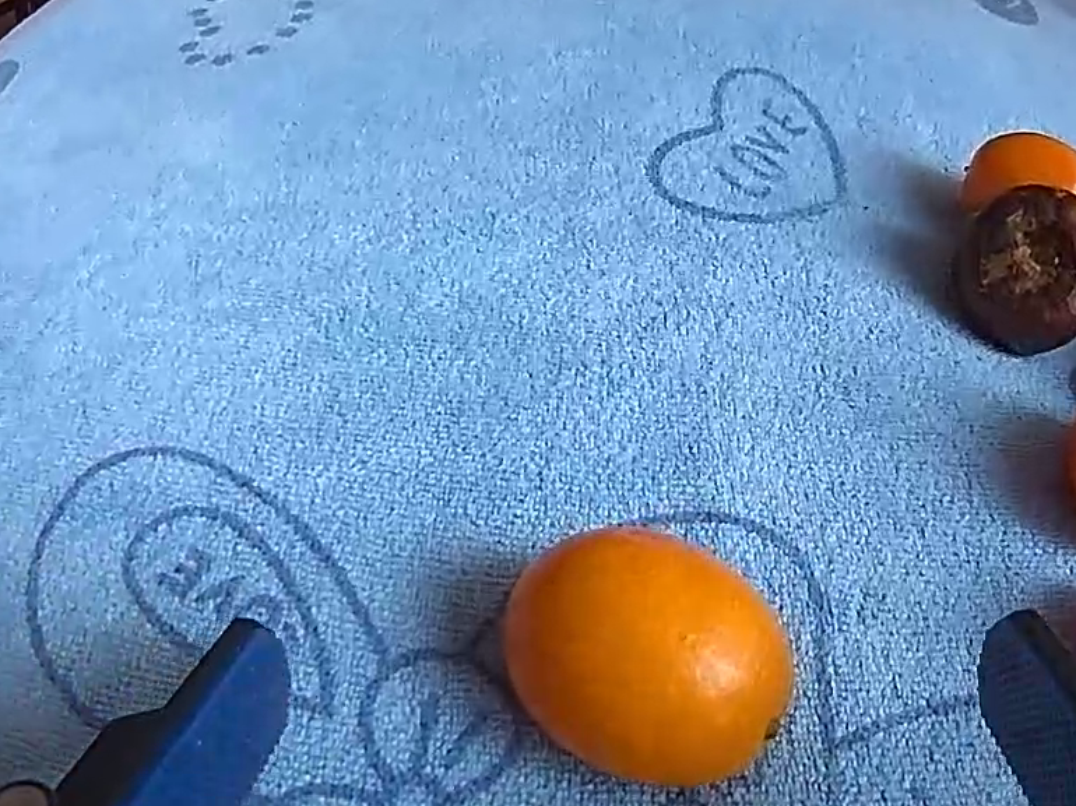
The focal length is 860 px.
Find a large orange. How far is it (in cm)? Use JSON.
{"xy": [643, 650], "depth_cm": 11.2}
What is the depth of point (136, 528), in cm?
14.2
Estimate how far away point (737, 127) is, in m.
0.255
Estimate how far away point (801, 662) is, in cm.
14.4
